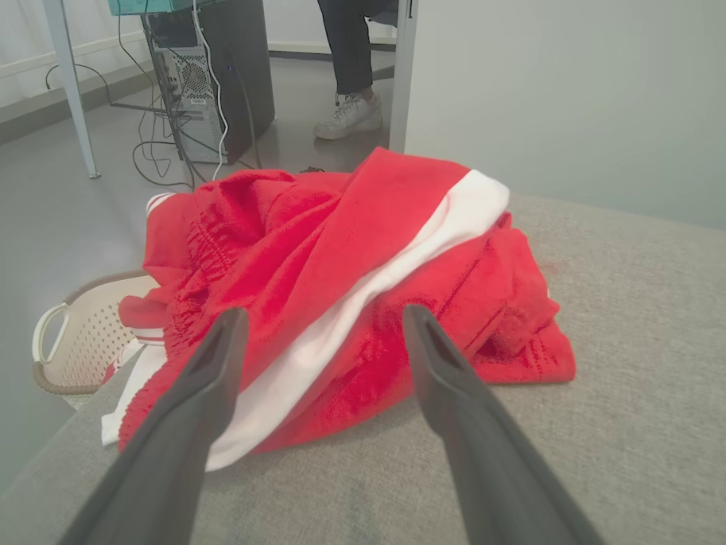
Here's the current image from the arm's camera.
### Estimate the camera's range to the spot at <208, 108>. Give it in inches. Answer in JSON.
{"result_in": 45.4}

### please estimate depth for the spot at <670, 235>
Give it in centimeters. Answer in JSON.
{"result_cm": 30.9}

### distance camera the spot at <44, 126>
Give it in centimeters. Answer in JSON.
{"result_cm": 167.6}

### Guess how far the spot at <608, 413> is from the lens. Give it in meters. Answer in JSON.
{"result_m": 0.183}

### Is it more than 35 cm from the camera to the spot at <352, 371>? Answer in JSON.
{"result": false}

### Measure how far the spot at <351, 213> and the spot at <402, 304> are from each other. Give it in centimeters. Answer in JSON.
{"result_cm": 4.3}

